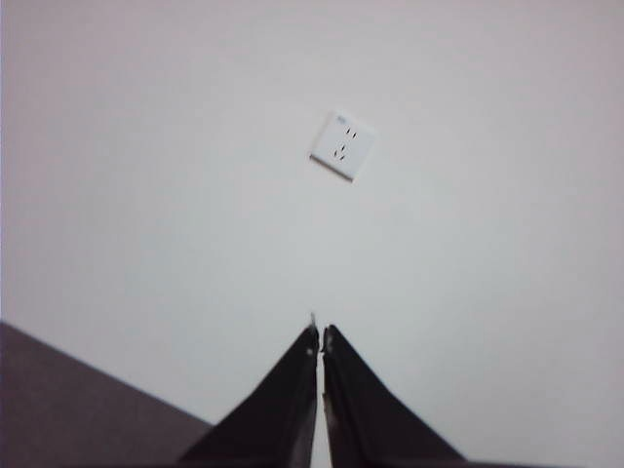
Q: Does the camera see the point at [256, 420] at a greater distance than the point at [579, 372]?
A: no
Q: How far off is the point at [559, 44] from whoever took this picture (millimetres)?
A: The point at [559, 44] has a depth from the camera of 920 mm.
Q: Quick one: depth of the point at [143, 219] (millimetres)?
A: The point at [143, 219] lies at roughly 745 mm from the camera.
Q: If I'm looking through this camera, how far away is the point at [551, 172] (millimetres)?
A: The point at [551, 172] lies at roughly 904 mm from the camera.
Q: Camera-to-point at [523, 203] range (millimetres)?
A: Relative to the camera, the point at [523, 203] sits at a depth of 889 mm.
